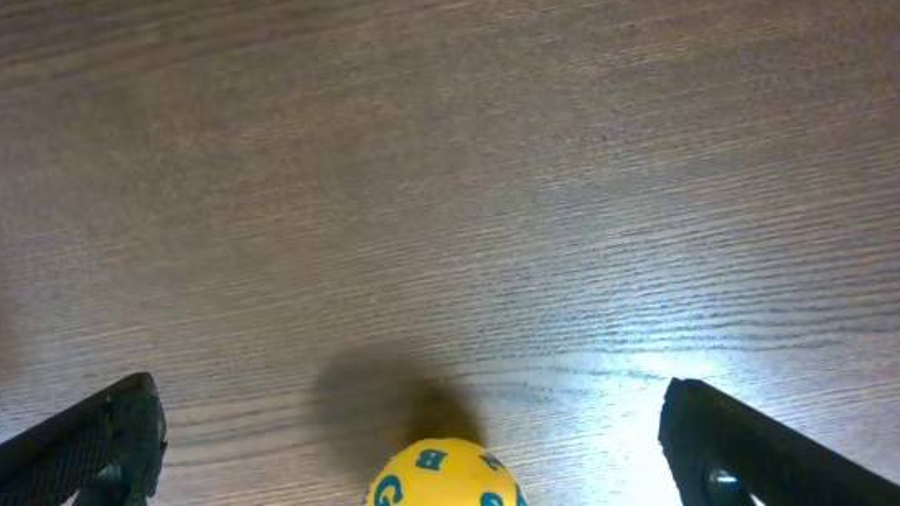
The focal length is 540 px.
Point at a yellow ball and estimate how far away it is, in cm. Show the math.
Location: (444, 473)
Opposite edges: (381, 472), (510, 472)
Apparent size = 510 - 381 = 129 px
True size ≈ 4.9 cm
Distance = focal length * true size / apparent size = 540 * 4.9 / 129 = 20.5 cm
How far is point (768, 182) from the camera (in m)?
0.217
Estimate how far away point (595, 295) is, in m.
0.226
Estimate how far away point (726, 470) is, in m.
0.078
